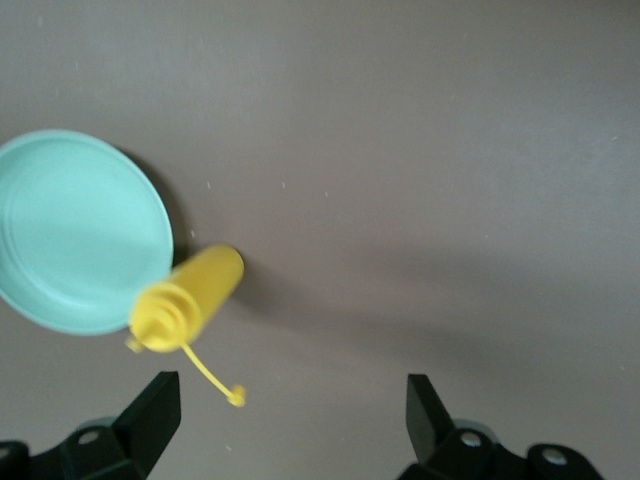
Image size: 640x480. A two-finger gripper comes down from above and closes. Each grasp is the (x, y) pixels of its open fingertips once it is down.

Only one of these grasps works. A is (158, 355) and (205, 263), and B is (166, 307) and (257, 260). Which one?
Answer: A

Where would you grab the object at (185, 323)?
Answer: [[124, 296], [228, 311]]

